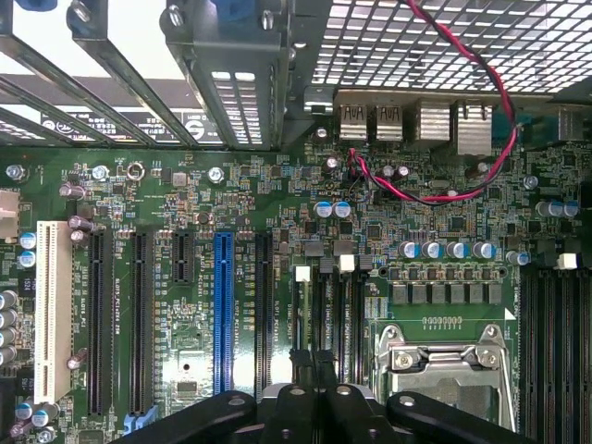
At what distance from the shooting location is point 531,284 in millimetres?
197

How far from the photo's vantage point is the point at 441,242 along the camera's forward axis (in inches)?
7.78

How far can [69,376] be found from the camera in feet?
0.596

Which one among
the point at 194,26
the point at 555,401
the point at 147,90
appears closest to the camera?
the point at 194,26

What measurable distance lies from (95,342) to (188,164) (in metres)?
0.102

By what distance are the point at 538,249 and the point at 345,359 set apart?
0.122m

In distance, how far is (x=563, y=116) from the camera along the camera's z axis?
0.579ft

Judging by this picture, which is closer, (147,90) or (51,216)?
(147,90)

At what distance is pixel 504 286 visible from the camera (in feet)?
0.655

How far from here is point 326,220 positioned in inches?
7.63

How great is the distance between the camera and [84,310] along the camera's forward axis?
0.609 ft

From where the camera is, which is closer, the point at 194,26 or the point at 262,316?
the point at 194,26

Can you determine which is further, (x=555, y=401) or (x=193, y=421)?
(x=555, y=401)

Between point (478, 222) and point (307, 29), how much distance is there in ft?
0.471

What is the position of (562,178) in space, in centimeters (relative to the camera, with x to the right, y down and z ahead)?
(15.1, -2.7, 20.3)

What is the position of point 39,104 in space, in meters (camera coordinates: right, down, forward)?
(-0.090, -0.043, 0.127)

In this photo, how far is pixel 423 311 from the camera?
0.644 feet

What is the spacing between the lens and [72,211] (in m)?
0.185

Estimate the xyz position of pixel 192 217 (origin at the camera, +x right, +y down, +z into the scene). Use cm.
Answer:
(-5.3, -0.4, 19.0)

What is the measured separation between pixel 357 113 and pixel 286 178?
0.049 m

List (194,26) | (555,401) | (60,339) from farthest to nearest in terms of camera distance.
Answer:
1. (555,401)
2. (60,339)
3. (194,26)

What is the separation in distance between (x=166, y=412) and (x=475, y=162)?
20.7cm

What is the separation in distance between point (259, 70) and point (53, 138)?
0.130 m
